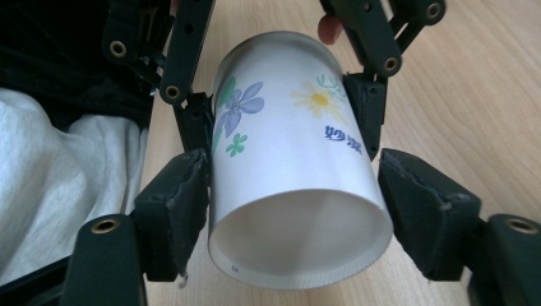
Would the flowered cup make it through a 1.8 centimetres-wide passage?
no
Please report the distance between the lens and the flowered cup. Tell me briefly.
6.8 centimetres, roughly.
Tell me how long the flowered cup is, end to end. Tell me briefly.
I make the flowered cup about 8.5 centimetres.
How much distance lies between the flowered cup at 301,226 and the white cloth at 70,172, point to point? Tell me briefly.
Around 18.4 centimetres, point to point.
